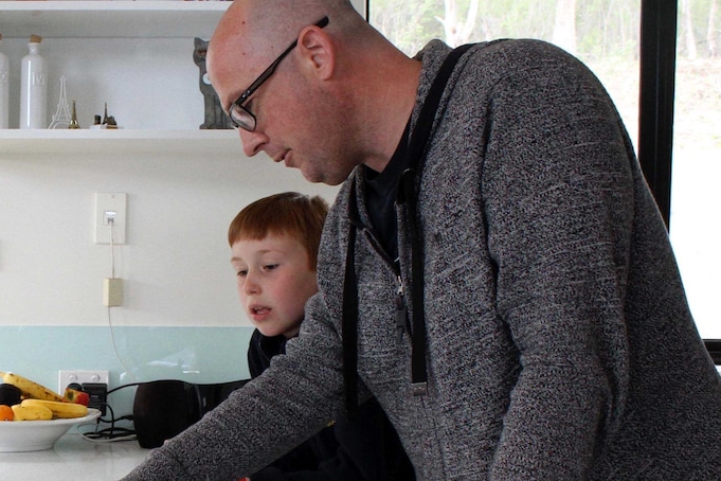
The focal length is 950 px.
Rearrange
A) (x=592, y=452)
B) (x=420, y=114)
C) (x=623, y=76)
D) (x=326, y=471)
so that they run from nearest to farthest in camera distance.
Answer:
(x=592, y=452) → (x=420, y=114) → (x=326, y=471) → (x=623, y=76)

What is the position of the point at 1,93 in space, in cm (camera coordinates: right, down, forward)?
(-80, -33, 212)

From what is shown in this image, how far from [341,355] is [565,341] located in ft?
1.56

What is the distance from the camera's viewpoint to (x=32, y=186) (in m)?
2.26

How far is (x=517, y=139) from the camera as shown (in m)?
0.91

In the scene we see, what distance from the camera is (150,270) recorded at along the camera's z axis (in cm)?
226

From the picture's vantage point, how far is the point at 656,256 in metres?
0.93

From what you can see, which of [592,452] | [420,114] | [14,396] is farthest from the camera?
[14,396]

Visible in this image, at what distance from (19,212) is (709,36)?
1839 millimetres

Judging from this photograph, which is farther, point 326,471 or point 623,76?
point 623,76

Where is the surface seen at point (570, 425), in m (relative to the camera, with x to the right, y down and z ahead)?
(0.18, 0.16, 0.82)

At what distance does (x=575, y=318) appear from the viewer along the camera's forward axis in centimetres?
84

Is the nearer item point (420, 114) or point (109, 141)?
point (420, 114)

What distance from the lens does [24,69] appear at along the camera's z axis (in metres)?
2.12

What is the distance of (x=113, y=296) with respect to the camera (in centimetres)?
224

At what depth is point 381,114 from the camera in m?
1.07

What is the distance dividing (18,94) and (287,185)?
66 cm

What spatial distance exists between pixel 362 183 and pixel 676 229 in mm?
1593

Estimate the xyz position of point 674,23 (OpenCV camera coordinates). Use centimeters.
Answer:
(83, -57, 250)

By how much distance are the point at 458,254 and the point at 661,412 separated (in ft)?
0.83

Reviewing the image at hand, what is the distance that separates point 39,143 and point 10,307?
425mm

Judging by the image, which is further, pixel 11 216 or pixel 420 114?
pixel 11 216

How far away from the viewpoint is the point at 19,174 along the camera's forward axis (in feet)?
7.43
